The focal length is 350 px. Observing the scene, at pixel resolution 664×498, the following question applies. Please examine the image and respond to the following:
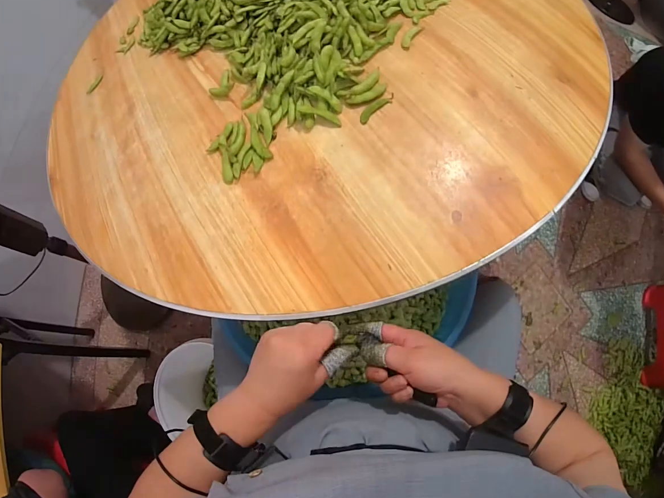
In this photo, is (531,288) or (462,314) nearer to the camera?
(462,314)

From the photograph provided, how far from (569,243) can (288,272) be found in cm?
110.3

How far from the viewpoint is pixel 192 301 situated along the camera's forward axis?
0.38 meters

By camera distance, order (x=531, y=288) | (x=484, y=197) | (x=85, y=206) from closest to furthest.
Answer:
(x=484, y=197) → (x=85, y=206) → (x=531, y=288)

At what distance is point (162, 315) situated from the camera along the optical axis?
1.17 m

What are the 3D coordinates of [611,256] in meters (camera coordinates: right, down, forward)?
(1.039, 0.024, 0.999)

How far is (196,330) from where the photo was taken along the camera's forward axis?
46.14 inches

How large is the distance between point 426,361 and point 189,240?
0.999 ft

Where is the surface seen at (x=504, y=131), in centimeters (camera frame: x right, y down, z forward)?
(21.4, -14.8, 38.1)

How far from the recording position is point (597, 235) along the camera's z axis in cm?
102.5

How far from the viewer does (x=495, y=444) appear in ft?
0.90

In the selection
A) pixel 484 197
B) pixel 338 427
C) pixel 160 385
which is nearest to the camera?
pixel 338 427

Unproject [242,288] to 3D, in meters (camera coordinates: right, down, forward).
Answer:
(-0.099, 0.044, 0.380)

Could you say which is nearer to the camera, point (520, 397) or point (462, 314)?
point (520, 397)

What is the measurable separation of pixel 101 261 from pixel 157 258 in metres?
0.12

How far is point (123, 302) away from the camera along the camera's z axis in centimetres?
120.3

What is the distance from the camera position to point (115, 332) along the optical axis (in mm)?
1237

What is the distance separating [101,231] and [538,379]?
1.24m

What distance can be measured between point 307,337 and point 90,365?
1.45 m

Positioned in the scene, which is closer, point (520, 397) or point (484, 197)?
point (520, 397)

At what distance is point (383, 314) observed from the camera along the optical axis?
506 mm

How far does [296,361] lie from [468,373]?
0.16 m

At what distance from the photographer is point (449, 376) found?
30.1 centimetres
